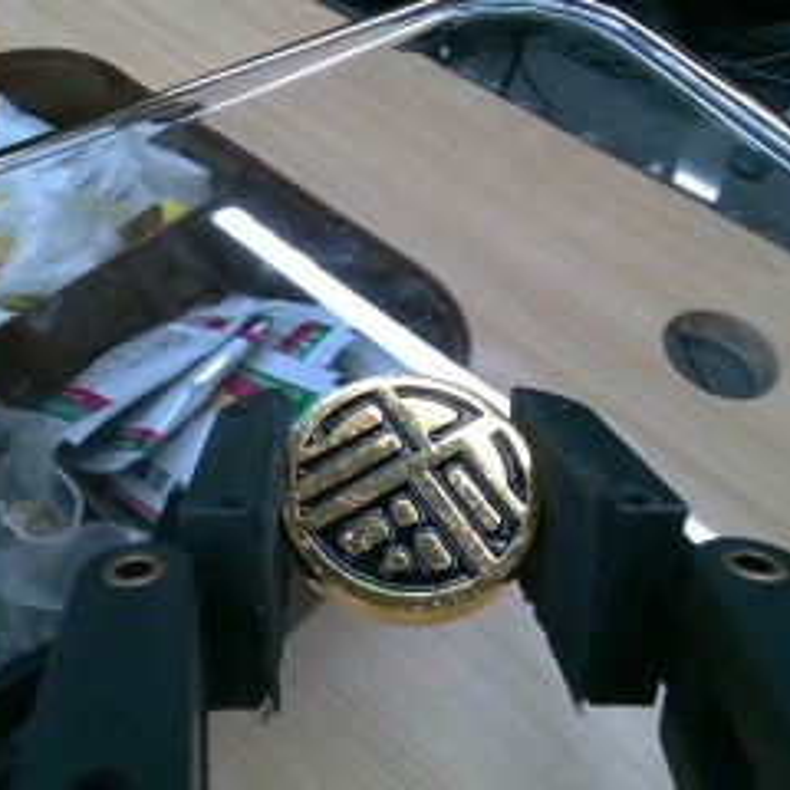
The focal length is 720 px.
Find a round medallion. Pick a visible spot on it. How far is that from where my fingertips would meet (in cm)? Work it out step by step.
Where the fingertips would meet: at (394, 436), depth ≈ 11.2 cm
Round medallion: at (409, 508), depth ≈ 8.1 cm
Ahead = object depth − fingertip depth = 8.1 − 11.2 = -3.1 cm
Right of the fingertips ≈ -0.1 cm
Down from the fingertips ≈ 0.6 cm
Straight-line distance = √(ahead² + right² + down²) = √((-3.1)² + (-0.1)² + 0.6²) = 3.2 cm
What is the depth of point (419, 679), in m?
0.23
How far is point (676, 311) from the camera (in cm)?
32.4
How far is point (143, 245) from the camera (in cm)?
26.1
